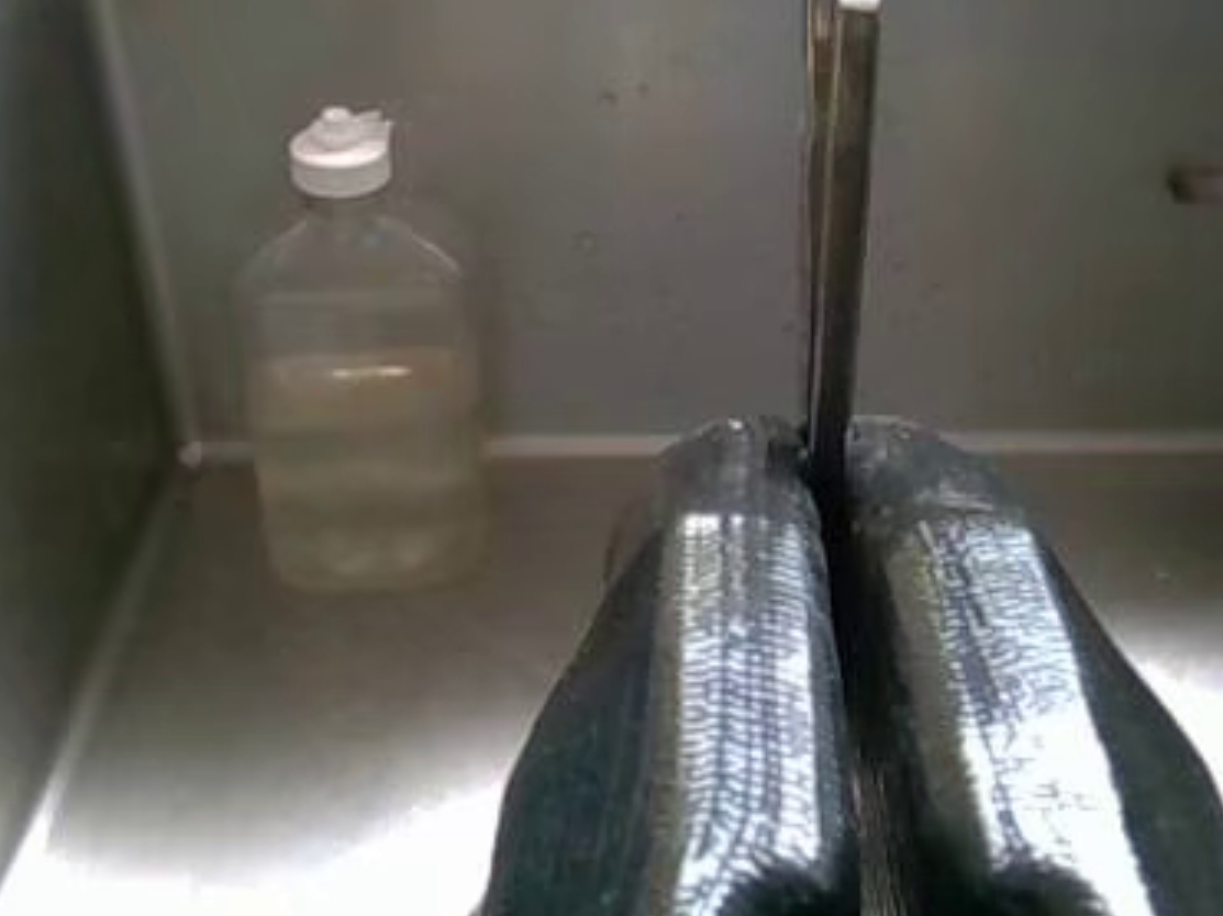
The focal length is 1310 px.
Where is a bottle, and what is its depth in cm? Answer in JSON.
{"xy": [354, 304], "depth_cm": 41.3}
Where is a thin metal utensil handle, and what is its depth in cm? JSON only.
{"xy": [852, 100], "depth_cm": 7.6}
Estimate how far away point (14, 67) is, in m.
0.36
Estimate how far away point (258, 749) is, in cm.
40.6
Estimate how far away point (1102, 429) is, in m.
0.55
